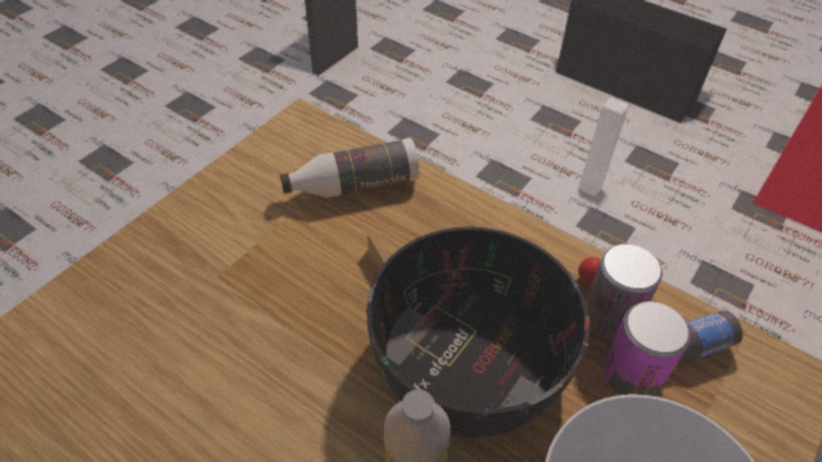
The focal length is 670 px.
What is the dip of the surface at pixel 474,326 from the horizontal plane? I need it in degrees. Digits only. 0
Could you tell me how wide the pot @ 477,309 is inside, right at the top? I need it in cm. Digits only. 25
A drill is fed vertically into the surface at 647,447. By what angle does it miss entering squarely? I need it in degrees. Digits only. 51
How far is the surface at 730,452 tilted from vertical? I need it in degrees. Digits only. 13
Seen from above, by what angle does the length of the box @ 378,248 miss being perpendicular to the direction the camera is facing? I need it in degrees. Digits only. 64
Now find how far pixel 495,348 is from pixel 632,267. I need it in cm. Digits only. 20
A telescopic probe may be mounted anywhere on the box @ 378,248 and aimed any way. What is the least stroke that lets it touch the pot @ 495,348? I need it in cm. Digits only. 4
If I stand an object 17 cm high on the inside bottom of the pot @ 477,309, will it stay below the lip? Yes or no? no
